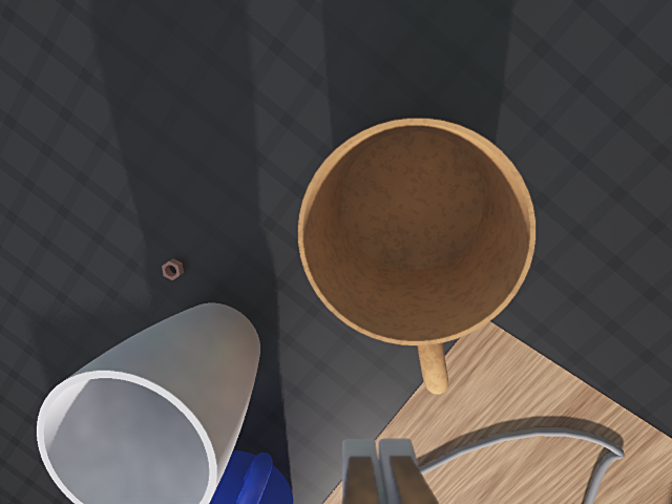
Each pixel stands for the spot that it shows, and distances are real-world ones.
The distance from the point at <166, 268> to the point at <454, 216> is 15.5 centimetres.
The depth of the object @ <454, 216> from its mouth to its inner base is 6.9 centimetres.
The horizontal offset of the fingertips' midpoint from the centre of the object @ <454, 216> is 3.9 centimetres.
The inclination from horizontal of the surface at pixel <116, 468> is 86°.
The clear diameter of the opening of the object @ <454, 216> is 7.7 centimetres.
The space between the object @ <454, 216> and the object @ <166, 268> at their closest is 9.2 centimetres.
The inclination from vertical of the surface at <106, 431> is 6°.
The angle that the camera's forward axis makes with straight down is 18°.
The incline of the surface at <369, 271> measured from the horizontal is 83°.
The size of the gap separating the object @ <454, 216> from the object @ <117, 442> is 6.0 centimetres.
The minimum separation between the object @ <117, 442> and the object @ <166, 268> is 1.8 centimetres.
